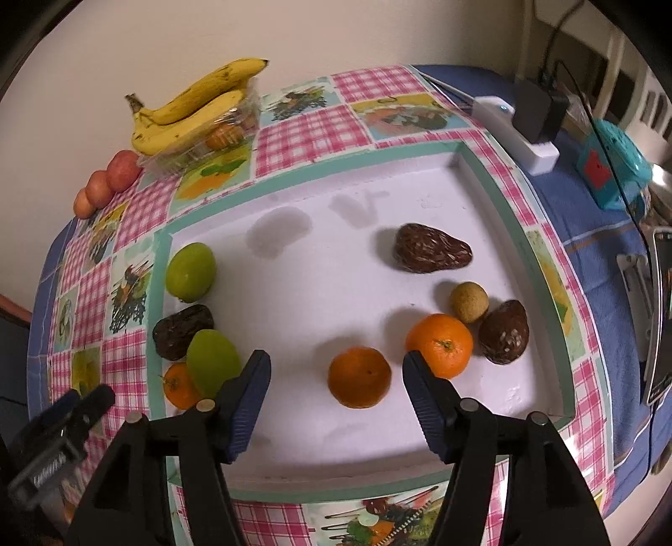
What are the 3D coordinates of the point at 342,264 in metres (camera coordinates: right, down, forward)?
(0.006, -0.017, 0.185)

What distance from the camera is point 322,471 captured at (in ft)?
0.45

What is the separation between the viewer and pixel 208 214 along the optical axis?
0.691ft

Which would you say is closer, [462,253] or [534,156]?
[462,253]

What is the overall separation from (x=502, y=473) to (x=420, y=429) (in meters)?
0.07

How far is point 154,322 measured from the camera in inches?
7.04

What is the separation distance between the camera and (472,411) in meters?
0.07

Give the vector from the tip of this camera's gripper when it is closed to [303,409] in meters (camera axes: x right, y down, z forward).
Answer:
(-0.021, 0.043, 0.026)

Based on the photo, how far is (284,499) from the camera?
0.11 metres

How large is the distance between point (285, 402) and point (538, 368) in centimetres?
17.7

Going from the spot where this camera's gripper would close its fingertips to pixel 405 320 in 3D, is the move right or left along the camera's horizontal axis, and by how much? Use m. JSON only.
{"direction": "right", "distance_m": 0.045}

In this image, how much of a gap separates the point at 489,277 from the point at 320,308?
0.12 m

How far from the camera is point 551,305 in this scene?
120 millimetres

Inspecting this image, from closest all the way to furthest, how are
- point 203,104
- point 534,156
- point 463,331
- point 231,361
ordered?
point 463,331 → point 231,361 → point 534,156 → point 203,104

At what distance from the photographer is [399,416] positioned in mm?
143

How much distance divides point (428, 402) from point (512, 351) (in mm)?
74

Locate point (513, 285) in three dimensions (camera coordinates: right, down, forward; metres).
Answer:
(0.129, -0.002, 0.154)

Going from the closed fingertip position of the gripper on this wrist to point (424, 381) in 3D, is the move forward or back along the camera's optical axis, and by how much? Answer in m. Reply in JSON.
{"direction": "back", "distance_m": 0.042}

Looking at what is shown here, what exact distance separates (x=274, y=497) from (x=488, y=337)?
159 mm

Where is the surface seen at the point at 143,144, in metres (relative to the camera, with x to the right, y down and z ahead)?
(-0.252, -0.190, 0.229)

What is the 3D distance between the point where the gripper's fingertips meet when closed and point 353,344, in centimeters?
3.7

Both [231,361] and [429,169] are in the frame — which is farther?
[429,169]

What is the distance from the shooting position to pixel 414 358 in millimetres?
100

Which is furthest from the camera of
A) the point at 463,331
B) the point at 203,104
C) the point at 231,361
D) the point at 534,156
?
the point at 203,104

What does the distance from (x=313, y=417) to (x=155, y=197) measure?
34.4 cm

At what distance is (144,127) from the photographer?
0.755 feet
